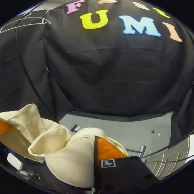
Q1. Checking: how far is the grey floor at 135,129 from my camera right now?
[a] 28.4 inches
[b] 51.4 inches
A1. a

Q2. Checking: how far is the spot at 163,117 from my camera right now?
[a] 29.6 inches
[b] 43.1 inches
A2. a

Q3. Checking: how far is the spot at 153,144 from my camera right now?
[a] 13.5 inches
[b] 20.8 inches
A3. b

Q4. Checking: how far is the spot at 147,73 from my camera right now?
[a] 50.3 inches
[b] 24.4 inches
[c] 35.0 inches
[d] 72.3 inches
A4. b

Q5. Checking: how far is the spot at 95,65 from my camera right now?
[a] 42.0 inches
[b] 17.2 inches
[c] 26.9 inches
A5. c

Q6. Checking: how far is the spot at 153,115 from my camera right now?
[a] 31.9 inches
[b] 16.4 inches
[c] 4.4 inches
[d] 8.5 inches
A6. a

